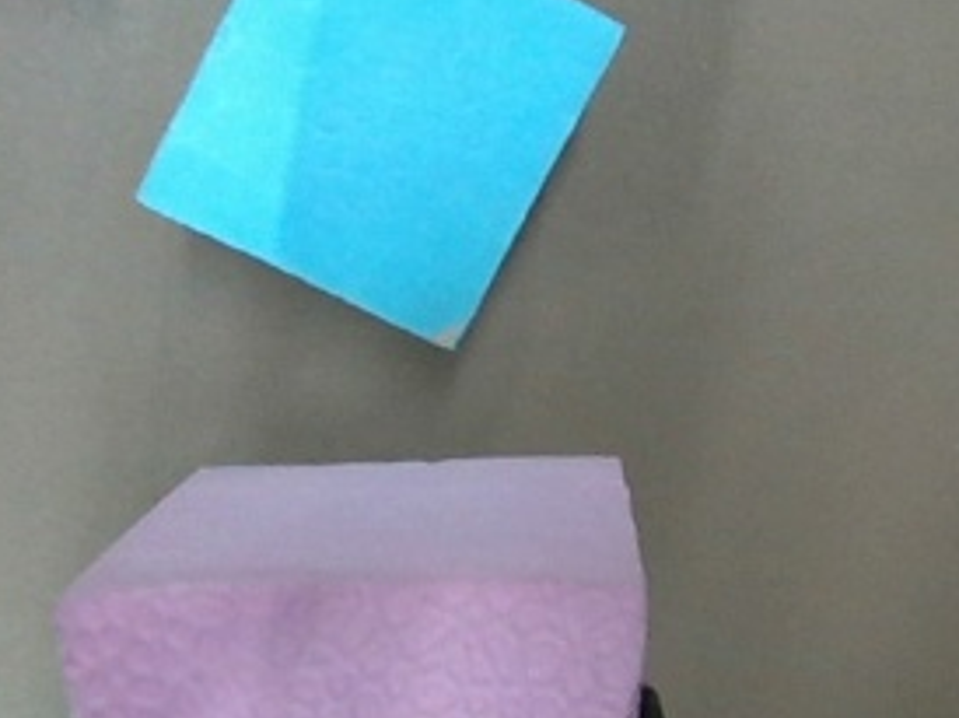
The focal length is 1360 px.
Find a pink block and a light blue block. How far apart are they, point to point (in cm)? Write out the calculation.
Pink block: pixel (358, 677), depth ~ 13.6 cm
Light blue block: pixel (379, 110), depth ~ 21.9 cm
Gap in the image plane ~ 6.6 cm
Depth gap = 21.9 - 13.6 = 8.3 cm
Distance = sqrt(gap in the image plane**2 + depth gap**2) = sqrt(6.6**2 + 8.3**2) = 10.6 cm
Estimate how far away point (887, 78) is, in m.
0.285
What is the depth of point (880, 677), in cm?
31.3
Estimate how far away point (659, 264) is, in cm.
28.8
